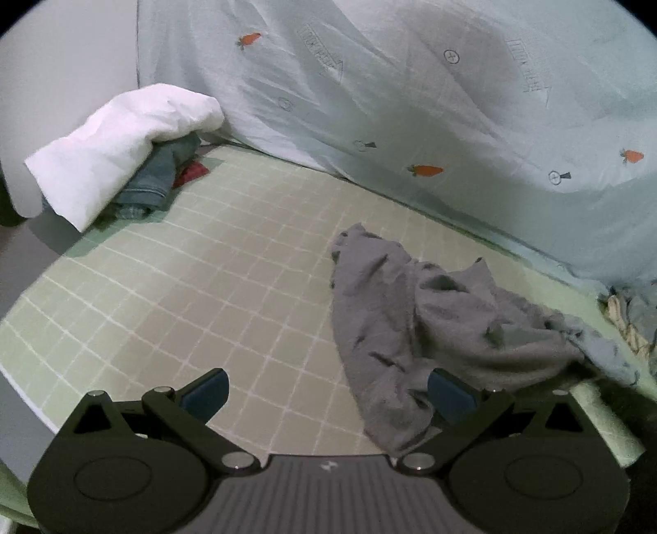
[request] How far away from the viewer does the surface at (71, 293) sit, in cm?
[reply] 29.8 centimeters
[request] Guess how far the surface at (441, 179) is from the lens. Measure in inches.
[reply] 22.0 inches
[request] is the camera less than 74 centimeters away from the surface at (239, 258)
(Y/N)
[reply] Y
